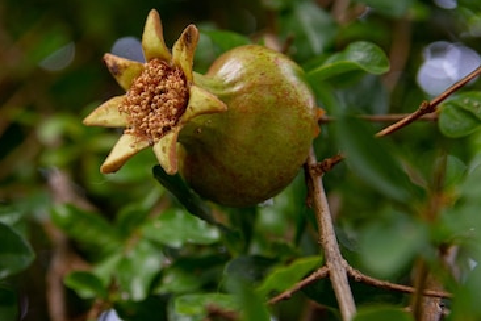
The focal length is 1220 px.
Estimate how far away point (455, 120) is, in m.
0.400
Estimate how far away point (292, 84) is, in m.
0.382
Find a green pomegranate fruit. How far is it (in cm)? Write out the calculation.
Pixel: (213, 116)
Endpoints: (111, 71), (310, 145)
Span in pixels = √((310 − 111)² + (145 − 71)²) = 212 px
Actual span ≈ 6.6 cm
Depth = focal length × actual span / span in pixels = 1220 × 6.6 / 212 = 38.0 cm
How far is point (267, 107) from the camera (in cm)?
37.7
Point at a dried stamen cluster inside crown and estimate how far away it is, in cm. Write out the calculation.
Pixel: (155, 100)
Endpoints: (139, 136), (170, 66)
Span in pixels = √((170 − 139)² + (136 − 66)²) = 77 px
Actual span ≈ 2.4 cm
Depth = focal length × actual span / span in pixels = 1220 × 2.4 / 77 = 38.0 cm
